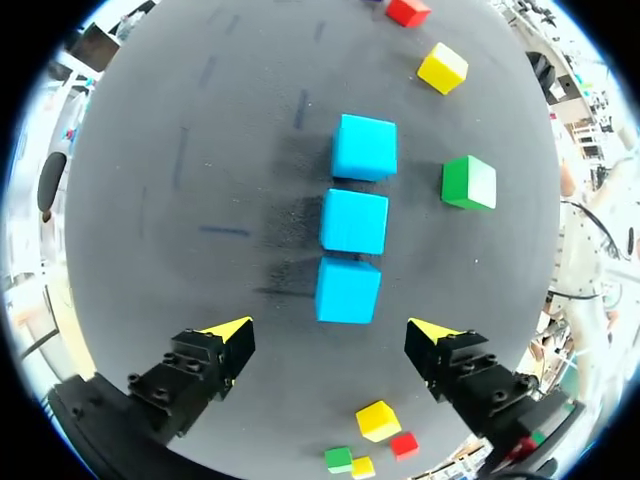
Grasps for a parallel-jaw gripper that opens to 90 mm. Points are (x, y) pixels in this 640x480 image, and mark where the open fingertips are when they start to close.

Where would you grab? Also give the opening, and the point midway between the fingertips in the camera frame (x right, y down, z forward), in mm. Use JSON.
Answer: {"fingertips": [[310, 160], [399, 155]], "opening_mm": 57, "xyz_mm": [17, -54, 120]}

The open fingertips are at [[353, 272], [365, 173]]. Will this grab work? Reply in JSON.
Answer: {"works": false, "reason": "blocked"}

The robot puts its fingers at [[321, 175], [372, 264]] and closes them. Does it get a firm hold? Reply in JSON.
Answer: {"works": false, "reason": "blocked"}

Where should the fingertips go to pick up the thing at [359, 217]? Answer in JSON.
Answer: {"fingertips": [[302, 218], [389, 224]]}

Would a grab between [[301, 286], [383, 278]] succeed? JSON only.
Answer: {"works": true}

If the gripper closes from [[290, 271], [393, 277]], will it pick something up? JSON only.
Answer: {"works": true}

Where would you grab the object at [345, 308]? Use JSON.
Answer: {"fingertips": [[299, 278], [382, 286]]}

